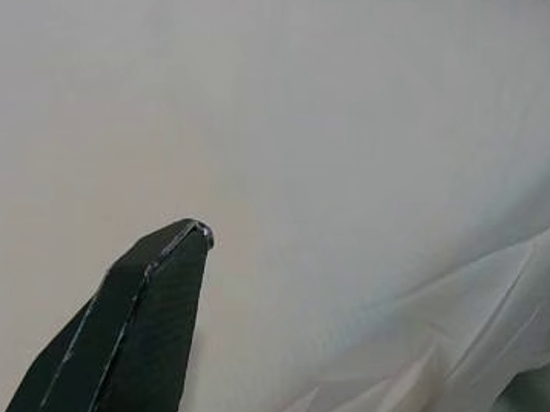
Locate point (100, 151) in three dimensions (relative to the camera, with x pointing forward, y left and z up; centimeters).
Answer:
(20.2, 5.4, 1.7)

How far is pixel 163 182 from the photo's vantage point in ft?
0.64

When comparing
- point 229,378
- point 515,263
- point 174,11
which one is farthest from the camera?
point 174,11

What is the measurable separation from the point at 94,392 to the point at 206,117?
0.14 meters

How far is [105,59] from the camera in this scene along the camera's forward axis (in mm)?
225

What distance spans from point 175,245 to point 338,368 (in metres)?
0.09

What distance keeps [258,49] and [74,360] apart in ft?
0.54

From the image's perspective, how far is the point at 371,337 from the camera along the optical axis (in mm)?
174

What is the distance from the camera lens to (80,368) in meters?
0.07

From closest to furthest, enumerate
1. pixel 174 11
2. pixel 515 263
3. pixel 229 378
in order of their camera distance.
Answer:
pixel 229 378 → pixel 515 263 → pixel 174 11

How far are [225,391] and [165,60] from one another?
0.12 metres

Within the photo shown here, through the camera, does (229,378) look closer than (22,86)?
Yes

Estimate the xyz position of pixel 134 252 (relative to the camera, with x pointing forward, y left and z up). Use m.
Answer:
(0.095, 0.020, -0.007)

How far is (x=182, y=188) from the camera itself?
7.59 inches

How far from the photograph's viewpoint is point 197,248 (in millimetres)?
108

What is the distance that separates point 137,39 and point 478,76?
123mm

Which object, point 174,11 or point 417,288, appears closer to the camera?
point 417,288

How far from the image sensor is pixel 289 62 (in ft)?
0.72

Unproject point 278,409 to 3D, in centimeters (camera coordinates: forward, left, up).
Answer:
(16.4, -0.1, -5.2)

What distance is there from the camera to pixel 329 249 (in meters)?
0.18

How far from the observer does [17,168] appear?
20.1 cm

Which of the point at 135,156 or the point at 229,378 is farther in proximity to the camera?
the point at 135,156

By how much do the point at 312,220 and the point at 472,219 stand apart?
0.164 feet
